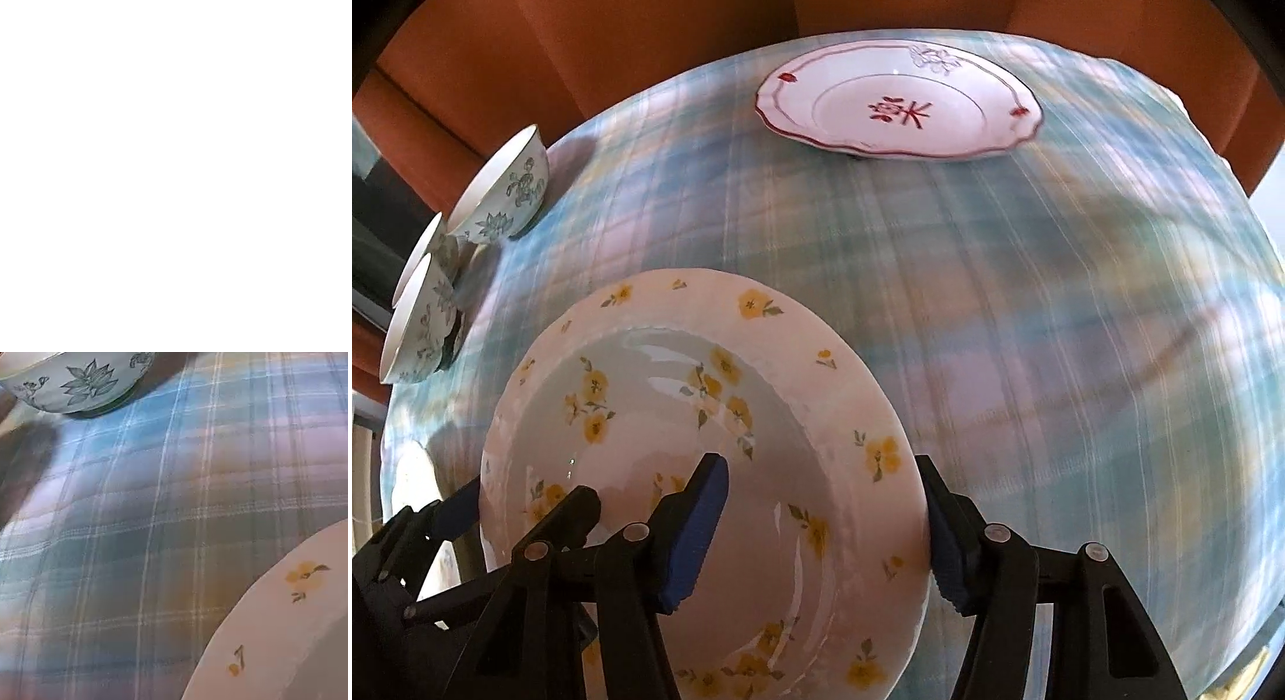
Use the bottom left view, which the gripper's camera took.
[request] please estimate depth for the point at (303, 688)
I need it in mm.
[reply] 95 mm.
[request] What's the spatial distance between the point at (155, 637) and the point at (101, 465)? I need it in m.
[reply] 0.120 m.
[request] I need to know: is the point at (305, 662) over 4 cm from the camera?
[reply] Yes.
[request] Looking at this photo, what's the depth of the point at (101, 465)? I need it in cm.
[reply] 23.4 cm.
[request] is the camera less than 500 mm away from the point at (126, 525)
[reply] Yes.
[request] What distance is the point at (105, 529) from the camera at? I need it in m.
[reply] 0.199 m.
